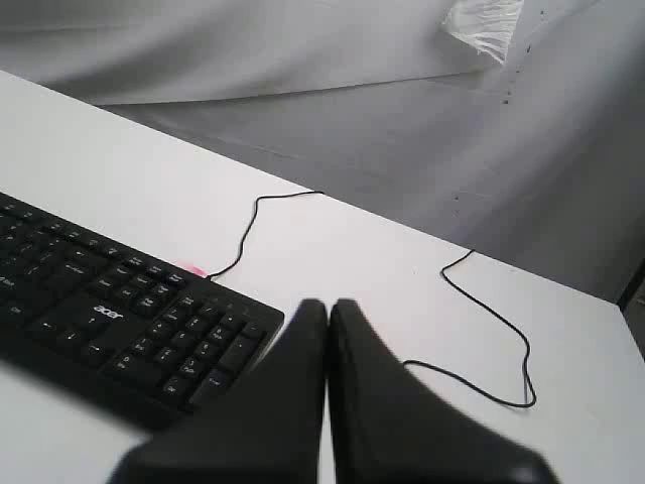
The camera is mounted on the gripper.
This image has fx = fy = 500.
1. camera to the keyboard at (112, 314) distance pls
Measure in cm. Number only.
36.7
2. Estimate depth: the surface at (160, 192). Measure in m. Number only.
0.596
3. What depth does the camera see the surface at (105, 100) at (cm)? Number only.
136.9
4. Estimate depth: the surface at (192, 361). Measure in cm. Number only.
34.5
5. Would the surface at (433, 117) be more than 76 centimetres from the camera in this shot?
yes
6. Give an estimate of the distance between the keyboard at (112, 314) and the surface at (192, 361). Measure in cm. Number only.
7.4
